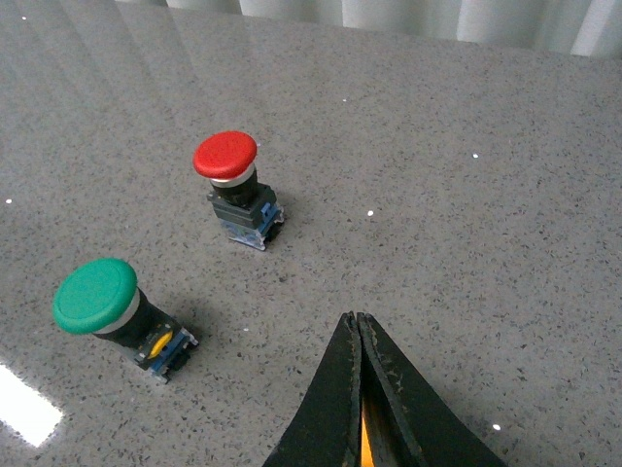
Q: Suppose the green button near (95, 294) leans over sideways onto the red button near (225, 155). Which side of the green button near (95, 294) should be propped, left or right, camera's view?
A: Right.
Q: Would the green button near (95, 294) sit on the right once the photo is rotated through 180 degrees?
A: Yes.
